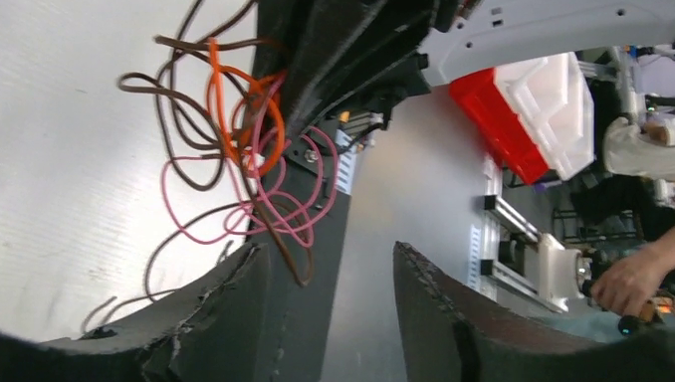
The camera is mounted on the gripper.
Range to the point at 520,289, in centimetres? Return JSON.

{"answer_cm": 88.2}

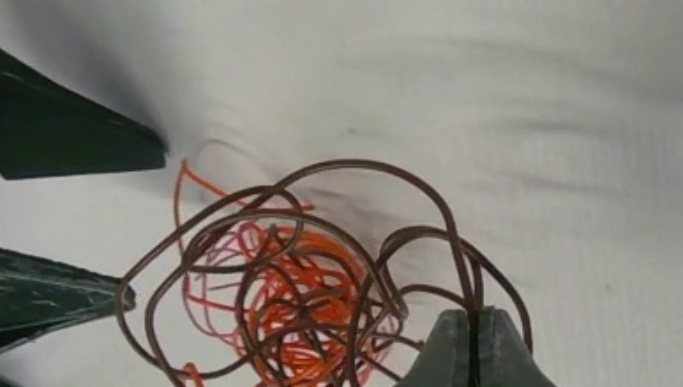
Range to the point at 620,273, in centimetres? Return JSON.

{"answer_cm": 19.8}

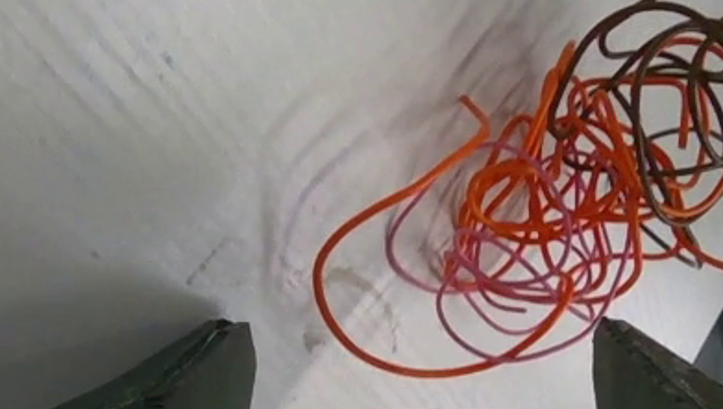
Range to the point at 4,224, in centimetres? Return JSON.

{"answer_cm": 11.6}

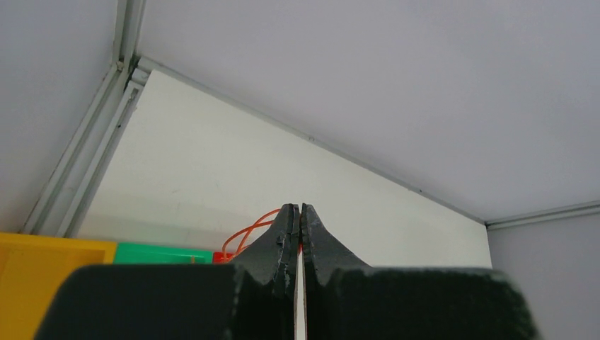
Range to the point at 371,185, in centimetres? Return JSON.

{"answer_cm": 77.7}

